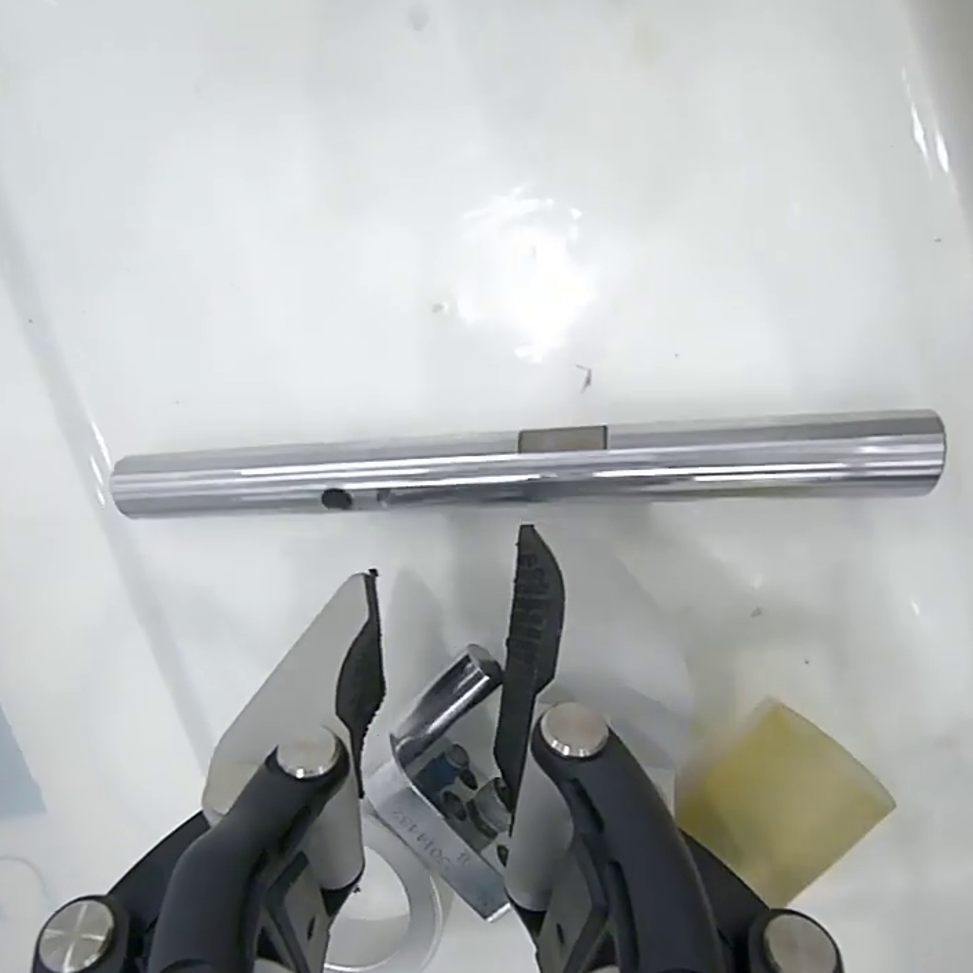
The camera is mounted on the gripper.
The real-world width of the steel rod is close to 14 millimeters.
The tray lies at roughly 127 millimeters from the camera.
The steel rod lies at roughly 130 millimeters from the camera.
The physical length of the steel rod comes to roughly 173 millimeters.
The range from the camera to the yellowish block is 128 millimeters.
